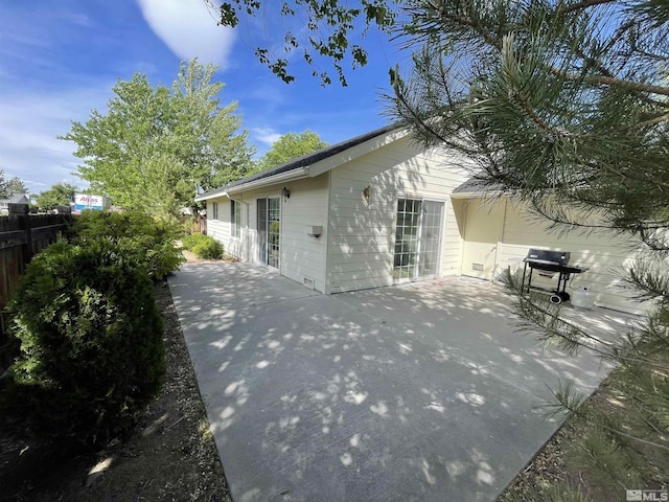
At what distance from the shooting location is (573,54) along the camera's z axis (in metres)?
0.88

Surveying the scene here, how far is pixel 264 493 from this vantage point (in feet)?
5.67

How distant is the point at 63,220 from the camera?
455 cm

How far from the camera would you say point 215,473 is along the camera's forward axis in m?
1.85

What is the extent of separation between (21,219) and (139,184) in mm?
17669

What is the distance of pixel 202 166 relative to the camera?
21.8 m

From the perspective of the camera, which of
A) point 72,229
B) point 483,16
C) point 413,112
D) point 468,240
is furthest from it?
point 468,240

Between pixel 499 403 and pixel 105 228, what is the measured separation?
6884 millimetres

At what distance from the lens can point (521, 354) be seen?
3693mm

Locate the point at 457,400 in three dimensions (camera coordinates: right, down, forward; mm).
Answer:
(1157, 1403, 2699)

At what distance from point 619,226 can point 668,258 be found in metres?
0.55

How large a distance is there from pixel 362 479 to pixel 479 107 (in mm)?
2154

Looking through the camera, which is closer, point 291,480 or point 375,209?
point 291,480

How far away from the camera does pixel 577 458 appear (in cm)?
116

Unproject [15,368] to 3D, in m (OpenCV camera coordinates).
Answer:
(-1.92, 0.71, 1.72)

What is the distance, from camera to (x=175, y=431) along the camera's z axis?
2.23 metres

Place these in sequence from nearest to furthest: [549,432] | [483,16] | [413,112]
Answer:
[483,16]
[413,112]
[549,432]

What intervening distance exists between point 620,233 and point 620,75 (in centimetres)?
73

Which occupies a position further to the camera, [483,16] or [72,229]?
[72,229]

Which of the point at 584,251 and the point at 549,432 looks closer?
the point at 549,432

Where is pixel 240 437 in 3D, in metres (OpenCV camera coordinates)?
(-0.71, 1.41, 2.16)

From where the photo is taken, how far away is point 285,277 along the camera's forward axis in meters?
7.68

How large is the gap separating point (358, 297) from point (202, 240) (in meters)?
8.82
